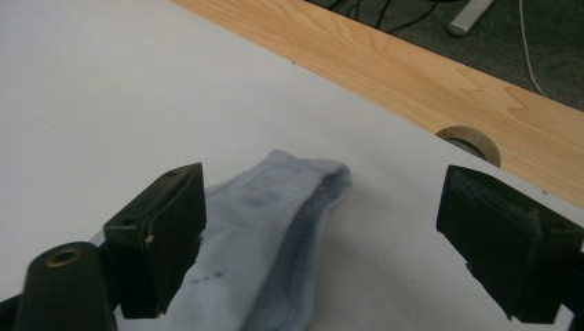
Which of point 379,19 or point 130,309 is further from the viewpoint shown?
point 379,19

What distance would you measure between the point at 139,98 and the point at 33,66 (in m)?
0.129

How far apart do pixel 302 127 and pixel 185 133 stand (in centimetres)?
9.1

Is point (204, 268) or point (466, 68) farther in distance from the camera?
point (466, 68)

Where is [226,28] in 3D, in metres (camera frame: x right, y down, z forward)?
(-0.070, -0.146, 0.320)

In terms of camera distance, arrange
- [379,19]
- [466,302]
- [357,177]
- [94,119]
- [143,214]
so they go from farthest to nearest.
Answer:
[379,19]
[94,119]
[357,177]
[466,302]
[143,214]

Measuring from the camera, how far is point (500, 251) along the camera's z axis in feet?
0.233

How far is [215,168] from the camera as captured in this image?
0.215m

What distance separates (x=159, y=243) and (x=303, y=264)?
0.365 feet

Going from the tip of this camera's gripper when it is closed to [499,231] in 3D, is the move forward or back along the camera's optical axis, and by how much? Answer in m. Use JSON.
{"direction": "back", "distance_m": 0.041}

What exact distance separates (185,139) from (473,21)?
1.275 meters

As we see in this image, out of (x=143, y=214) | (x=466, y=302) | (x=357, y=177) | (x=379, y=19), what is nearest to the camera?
(x=143, y=214)

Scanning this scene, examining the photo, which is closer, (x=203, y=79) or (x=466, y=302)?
(x=466, y=302)

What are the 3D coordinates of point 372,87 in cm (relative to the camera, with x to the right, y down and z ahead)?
(7.2, -6.9, 26.5)

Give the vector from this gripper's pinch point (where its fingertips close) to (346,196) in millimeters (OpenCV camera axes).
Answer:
(27, 14, 82)

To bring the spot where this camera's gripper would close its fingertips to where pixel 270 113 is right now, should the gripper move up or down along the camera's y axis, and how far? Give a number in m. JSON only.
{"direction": "up", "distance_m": 0.047}

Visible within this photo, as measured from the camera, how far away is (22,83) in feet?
0.908

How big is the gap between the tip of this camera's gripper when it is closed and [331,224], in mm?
84

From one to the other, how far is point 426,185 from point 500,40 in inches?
48.19

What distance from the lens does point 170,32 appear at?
0.295 m

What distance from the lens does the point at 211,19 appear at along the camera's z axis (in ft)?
1.073

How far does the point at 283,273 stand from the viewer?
0.528 feet

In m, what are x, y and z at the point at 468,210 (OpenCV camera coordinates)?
(0.049, 0.012, 0.082)

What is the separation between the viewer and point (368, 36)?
0.296 m

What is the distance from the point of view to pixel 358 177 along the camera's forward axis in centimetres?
20.3

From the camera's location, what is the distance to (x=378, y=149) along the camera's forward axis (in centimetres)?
21.3

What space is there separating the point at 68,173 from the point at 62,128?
4.7cm
